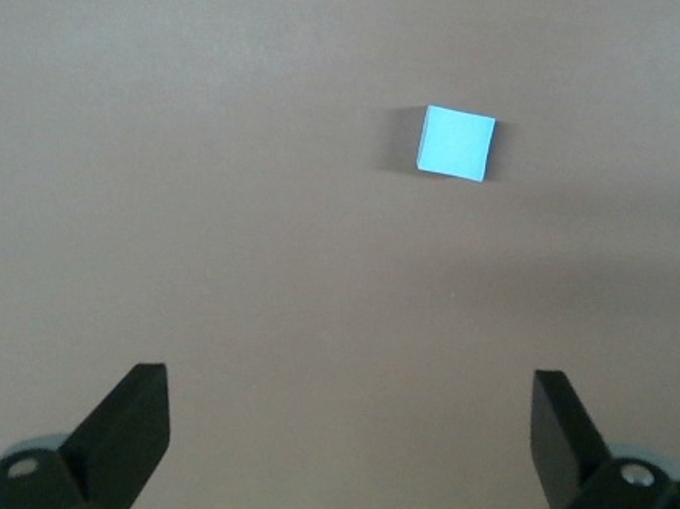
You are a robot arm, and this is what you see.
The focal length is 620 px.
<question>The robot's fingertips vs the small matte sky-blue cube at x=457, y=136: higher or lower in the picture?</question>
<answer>In the picture, the robot's fingertips appear lower than the small matte sky-blue cube at x=457, y=136.</answer>
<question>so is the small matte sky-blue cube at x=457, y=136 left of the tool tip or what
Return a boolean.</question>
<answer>false</answer>
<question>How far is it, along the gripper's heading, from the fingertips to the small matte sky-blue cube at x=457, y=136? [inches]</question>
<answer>I'd say 16 inches.</answer>
